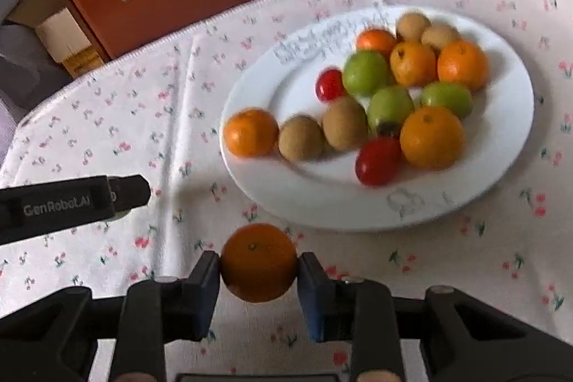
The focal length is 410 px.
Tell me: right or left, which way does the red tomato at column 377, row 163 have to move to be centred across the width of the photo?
Left
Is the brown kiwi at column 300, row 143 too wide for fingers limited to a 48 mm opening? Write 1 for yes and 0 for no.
0
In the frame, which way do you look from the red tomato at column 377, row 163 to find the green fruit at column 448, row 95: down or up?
Up
